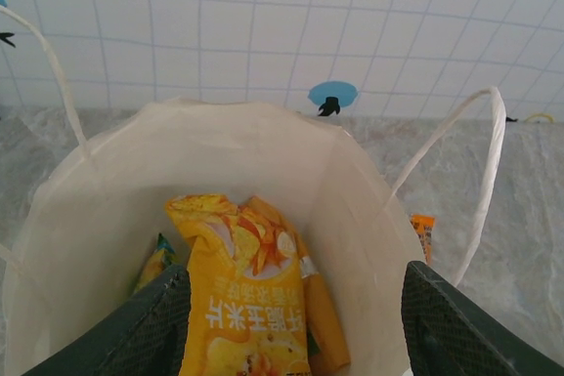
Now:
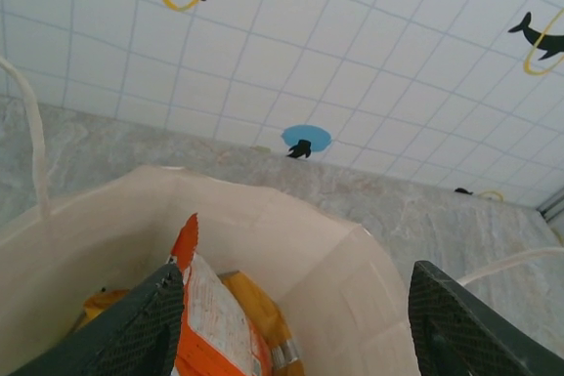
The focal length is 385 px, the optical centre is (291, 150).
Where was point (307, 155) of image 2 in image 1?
[337, 112]
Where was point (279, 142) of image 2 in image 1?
[307, 103]
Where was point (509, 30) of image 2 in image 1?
out of view
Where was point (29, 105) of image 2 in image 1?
[82, 111]
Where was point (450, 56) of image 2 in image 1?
out of view
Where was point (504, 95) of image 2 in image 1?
[527, 8]
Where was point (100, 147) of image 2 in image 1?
hidden
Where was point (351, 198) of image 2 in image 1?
[386, 143]
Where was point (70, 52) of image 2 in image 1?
[104, 57]
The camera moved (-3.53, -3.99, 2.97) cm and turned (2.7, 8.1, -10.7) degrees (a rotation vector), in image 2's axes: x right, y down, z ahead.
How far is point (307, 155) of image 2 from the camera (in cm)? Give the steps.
Match in image 1: (337, 112)
Lens distortion: small
Without the rotation = (337, 112) rotated by (-2.7, -8.1, 10.7) degrees = (287, 134)
Disparity in y = 134 - 155 = -21 px
Pixels from centre = 134 - 150 = -16 px
Depth = (focal length * move down - pixels from centre * move ahead) / disparity = (385 * (-3.99) - (-16) * 2.97) / (-21) = (-1536.15 - (-47.52)) / (-21) = -1488.63 / (-21) = 70.9 cm
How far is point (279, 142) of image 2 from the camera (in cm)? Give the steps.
Match in image 1: (307, 103)
Lens distortion: small
Without the rotation = (307, 103) rotated by (-2.7, -8.1, 10.7) degrees = (260, 120)
Disparity in y = 120 - 142 = -22 px
Pixels from centre = 120 - 150 = -30 px
Depth = (focal length * move down - pixels from centre * move ahead) / disparity = (385 * (-3.99) - (-30) * 2.97) / (-22) = (-1536.15 - (-89.1)) / (-22) = -1447.05 / (-22) = 65.8 cm
